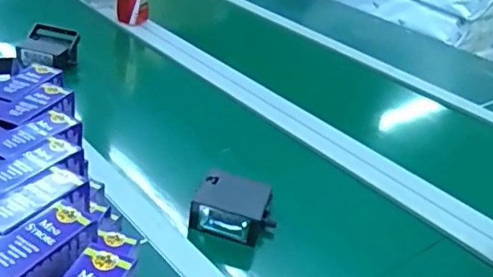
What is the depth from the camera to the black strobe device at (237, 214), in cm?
70.5
